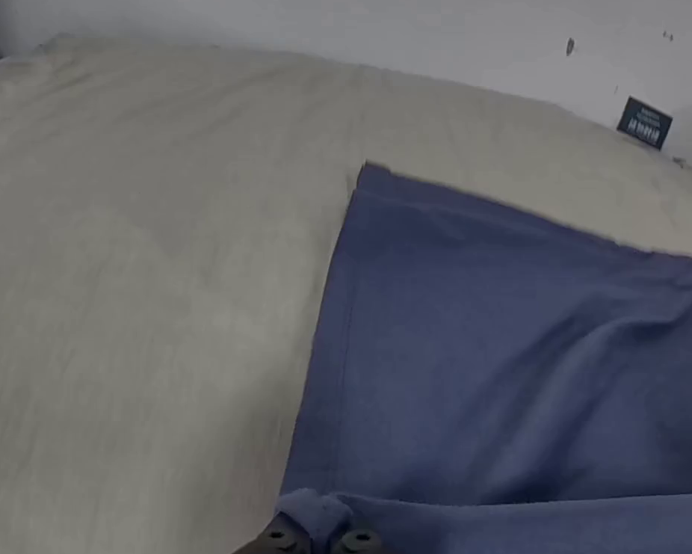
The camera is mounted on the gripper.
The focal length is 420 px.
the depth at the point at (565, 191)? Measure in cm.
Estimated at 51.7 cm.

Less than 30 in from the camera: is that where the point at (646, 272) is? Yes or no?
yes

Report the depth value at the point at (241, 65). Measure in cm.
Depth: 72.3 cm.

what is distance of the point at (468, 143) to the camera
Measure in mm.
Its depth is about 569 mm.

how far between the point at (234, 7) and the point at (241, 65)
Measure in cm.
It comes to 32.5 cm.

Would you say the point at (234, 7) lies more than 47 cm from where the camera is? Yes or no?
yes

